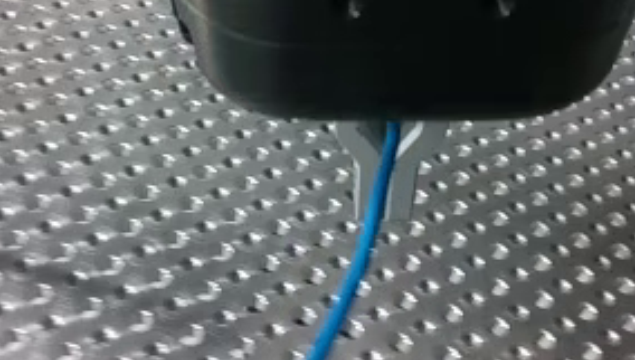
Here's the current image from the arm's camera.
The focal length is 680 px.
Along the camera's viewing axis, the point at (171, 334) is 26.4 cm out.
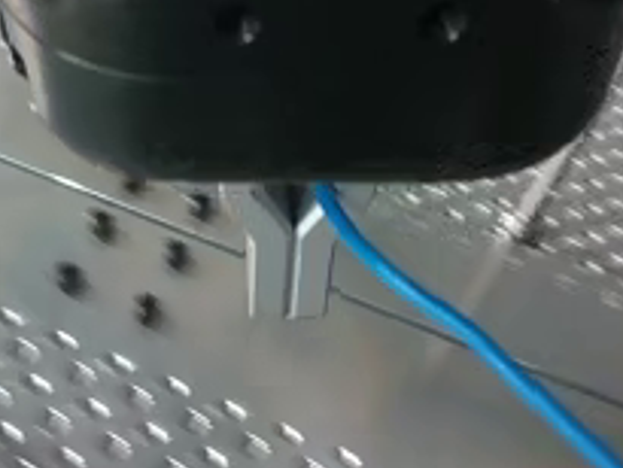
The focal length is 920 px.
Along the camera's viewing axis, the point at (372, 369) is 33.2 cm out.
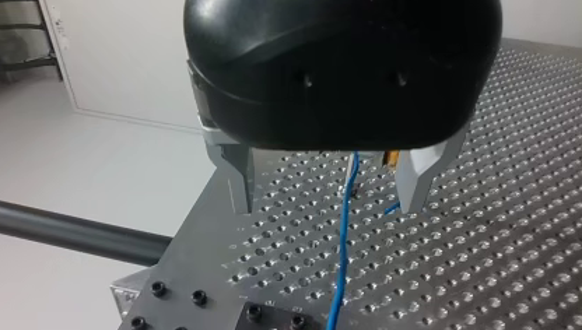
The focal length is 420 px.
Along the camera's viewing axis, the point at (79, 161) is 150.0 cm out.
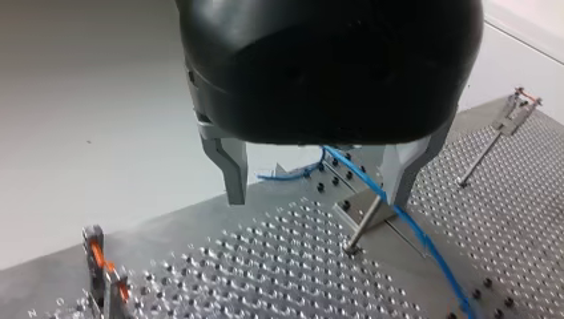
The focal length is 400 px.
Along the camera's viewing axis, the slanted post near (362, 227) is 43.9 cm out.
